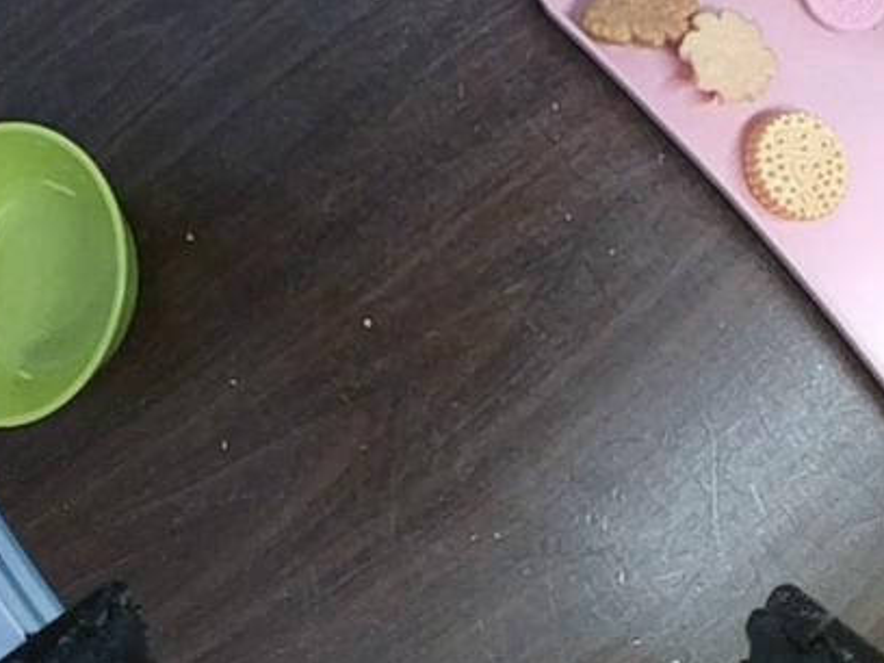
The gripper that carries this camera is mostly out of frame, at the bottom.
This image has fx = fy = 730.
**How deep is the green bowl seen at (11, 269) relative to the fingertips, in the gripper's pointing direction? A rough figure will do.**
18 centimeters

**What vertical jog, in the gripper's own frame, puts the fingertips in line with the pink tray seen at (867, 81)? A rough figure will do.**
4 centimeters up

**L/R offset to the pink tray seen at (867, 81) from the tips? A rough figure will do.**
20 centimeters to the right

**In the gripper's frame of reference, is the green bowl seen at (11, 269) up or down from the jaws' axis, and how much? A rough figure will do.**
3 centimeters down

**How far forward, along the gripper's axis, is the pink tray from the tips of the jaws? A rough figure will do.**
25 centimeters

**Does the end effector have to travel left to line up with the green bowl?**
yes

